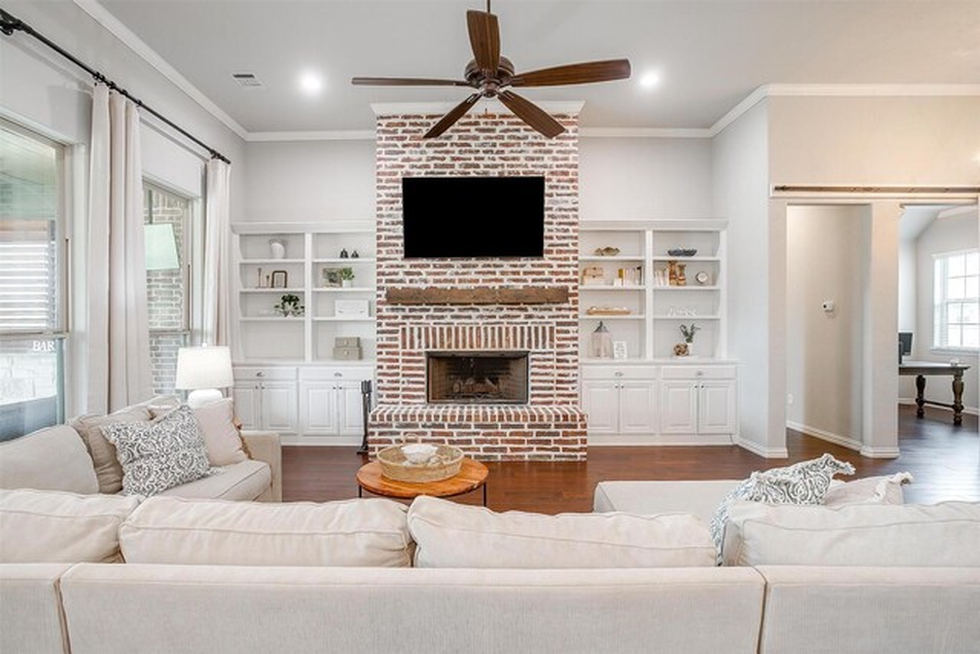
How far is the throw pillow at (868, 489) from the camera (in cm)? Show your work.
Opposite edges: (832, 486), (911, 483)
Physical size ≈ 25.5 cm
Apparent size = √((911 - 832)² + (486 - 483)²) = 79 px
Focal length ≈ 490 px
Distance = focal length · physical size / apparent size = 490 · 25.5 / 79 = 158.2 cm
